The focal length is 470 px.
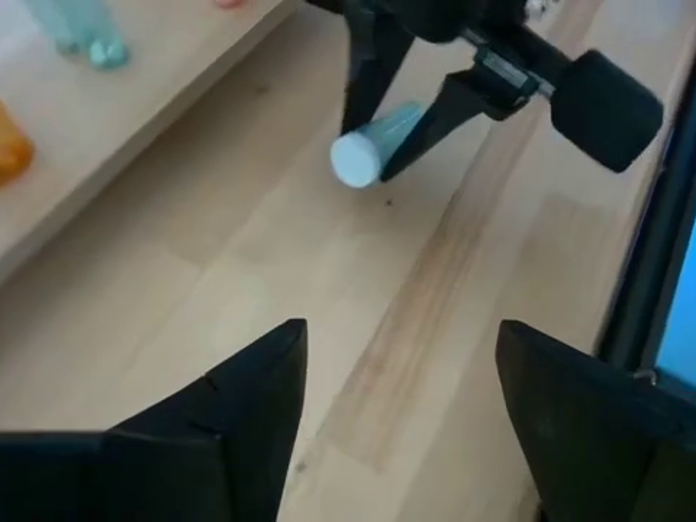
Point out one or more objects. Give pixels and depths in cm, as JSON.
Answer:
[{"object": "bottle", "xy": [377, 139], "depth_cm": 23.6}]

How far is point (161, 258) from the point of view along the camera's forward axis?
25.4 centimetres

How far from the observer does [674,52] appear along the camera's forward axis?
0.324 m

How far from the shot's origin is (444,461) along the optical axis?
0.666ft

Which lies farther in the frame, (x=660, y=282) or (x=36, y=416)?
(x=660, y=282)

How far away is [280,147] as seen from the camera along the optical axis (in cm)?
28.9

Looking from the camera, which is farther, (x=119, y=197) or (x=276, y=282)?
(x=119, y=197)

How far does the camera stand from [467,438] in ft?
0.680

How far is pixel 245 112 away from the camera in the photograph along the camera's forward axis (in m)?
0.304

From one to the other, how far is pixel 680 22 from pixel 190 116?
359 millimetres

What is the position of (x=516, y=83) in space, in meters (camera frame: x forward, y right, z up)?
(0.193, 0.070, 0.074)

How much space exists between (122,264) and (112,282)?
0.036 feet

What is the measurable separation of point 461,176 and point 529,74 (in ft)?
0.290

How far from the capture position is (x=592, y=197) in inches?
10.51

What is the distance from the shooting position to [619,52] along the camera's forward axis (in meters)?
0.325

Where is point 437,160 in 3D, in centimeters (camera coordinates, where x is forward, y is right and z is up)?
(28.2, 5.4, 6.0)

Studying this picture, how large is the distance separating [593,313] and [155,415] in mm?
226

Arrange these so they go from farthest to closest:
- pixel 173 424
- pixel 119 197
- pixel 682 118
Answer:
1. pixel 682 118
2. pixel 119 197
3. pixel 173 424
